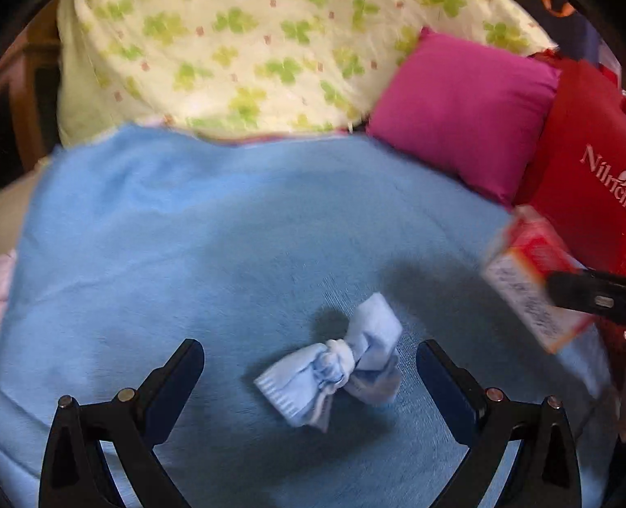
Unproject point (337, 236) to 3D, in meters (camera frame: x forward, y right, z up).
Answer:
(0.226, 0.022, 0.016)

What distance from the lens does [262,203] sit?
10.37 inches

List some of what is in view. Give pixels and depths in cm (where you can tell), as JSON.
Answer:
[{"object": "clover-print quilt", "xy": [247, 60], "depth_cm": 52.3}, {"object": "pink pillow", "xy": [459, 121], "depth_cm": 33.4}, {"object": "crumpled pale blue tissue wad", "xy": [337, 369], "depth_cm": 11.6}, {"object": "red bag", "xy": [586, 161]}]

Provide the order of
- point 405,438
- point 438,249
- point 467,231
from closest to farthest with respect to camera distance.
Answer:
1. point 405,438
2. point 438,249
3. point 467,231

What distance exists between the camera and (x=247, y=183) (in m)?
0.295

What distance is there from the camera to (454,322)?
0.162m

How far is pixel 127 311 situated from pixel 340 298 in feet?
0.531

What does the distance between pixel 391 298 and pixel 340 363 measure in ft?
0.254

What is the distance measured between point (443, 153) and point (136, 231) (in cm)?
48.2

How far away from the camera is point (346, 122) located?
64.0cm

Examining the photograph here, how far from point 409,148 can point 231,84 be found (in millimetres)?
454

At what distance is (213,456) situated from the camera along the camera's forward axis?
9.1cm

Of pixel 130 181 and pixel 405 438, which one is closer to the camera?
pixel 405 438

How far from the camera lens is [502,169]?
0.312m

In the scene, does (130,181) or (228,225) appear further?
(130,181)

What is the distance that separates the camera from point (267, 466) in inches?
3.61

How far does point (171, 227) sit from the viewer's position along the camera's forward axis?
0.744ft

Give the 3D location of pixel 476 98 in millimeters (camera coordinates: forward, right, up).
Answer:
(299, 279, 273)
